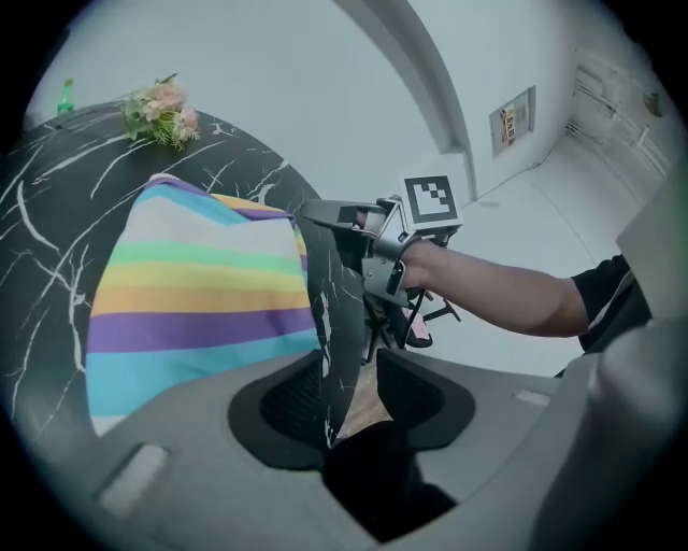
If you measured from the camera, how much farther would the surface at (346, 122) be than the surface at (314, 354)?
Answer:
55.4 centimetres
what is distance of the surface at (391, 181) to the camera
Answer:
104.8 centimetres
How far does the camera sit from the surface at (472, 210)?
Answer:
130.9 centimetres
For the log: distance between the surface at (472, 210) and the surface at (475, 212)?
Answer:
3.8 centimetres
